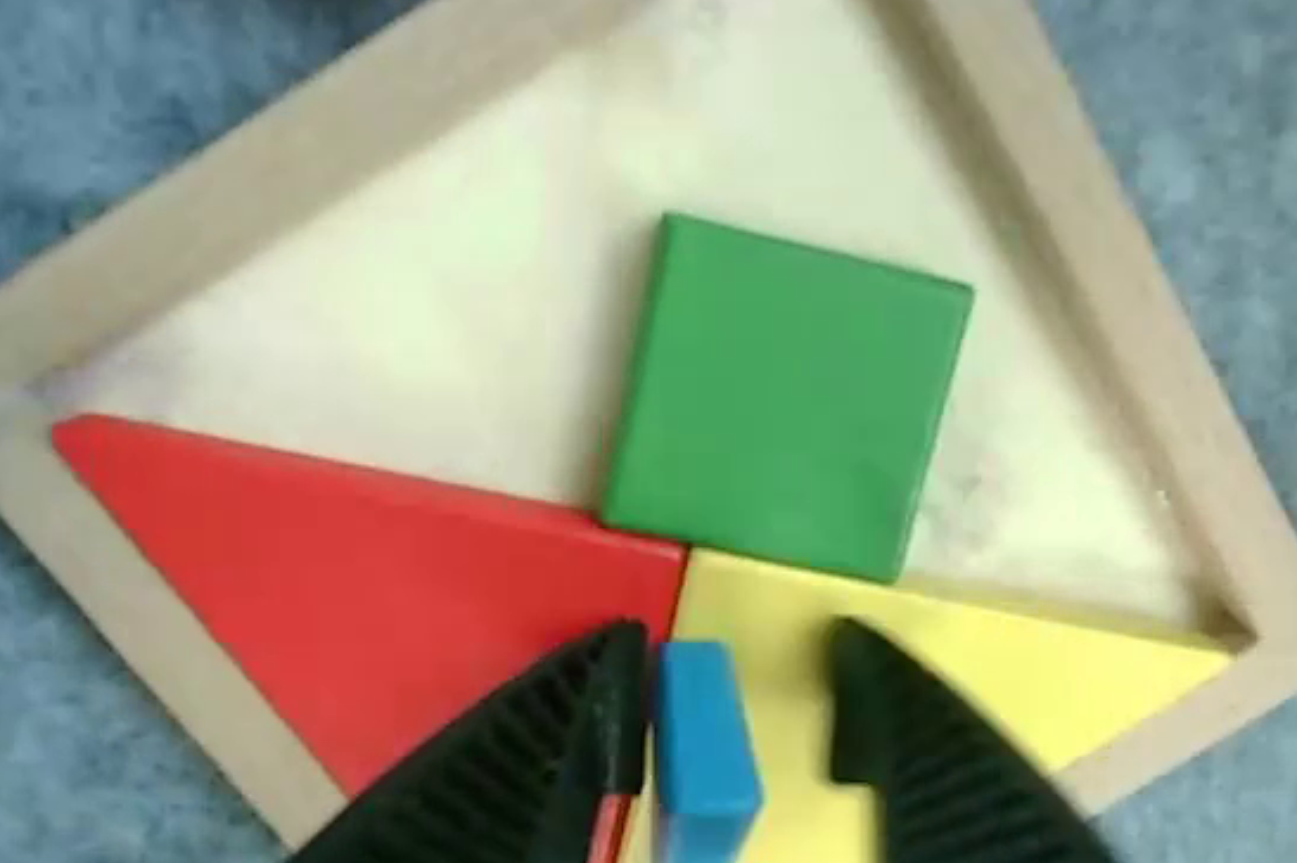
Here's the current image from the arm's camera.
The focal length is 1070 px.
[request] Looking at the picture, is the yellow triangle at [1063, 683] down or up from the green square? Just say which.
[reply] Down
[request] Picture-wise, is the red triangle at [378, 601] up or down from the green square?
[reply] Down
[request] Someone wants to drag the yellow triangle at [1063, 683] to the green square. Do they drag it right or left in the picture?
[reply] Left
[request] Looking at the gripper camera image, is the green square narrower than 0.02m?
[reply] No
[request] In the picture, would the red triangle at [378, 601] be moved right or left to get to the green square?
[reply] Right
